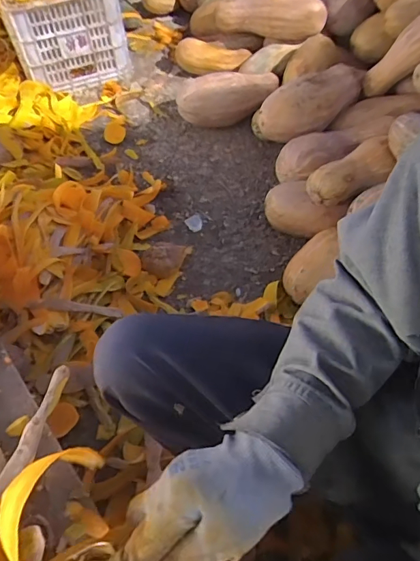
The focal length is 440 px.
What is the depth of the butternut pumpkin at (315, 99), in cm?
114.3
